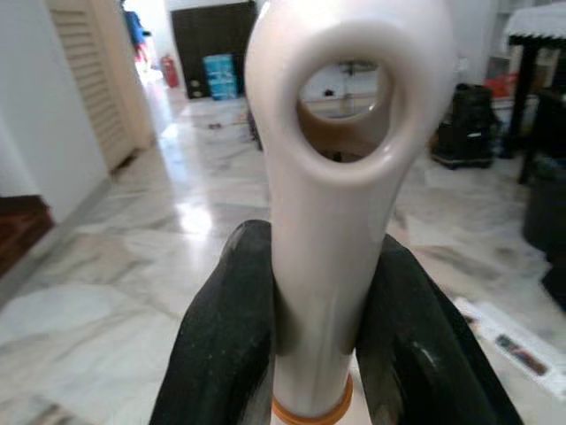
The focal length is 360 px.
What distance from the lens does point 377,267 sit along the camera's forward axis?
0.077 metres

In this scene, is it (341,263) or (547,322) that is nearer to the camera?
(341,263)

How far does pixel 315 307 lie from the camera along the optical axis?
6.9 cm

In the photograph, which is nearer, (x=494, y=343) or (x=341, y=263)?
(x=341, y=263)

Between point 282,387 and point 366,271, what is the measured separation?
42 mm

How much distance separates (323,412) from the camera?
97mm

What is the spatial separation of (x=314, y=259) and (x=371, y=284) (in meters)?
0.018

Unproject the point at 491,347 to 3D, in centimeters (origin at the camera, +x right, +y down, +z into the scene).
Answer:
(54.0, 36.0, 95.5)

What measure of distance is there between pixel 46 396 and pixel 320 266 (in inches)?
46.47

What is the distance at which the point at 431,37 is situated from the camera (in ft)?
0.238

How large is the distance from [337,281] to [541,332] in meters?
1.189

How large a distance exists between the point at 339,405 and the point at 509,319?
1.134 meters

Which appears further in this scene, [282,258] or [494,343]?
[494,343]

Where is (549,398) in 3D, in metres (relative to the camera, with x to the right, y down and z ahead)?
(0.609, 0.435, 0.844)

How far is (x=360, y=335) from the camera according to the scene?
0.081m

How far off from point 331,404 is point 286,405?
1.3cm

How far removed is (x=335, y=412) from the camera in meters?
0.103

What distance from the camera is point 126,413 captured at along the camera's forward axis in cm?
88.1

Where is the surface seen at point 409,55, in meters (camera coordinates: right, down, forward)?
(0.025, -0.032, 0.074)

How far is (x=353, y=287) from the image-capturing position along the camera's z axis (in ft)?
0.222

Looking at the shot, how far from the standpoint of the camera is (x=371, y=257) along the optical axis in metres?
0.067
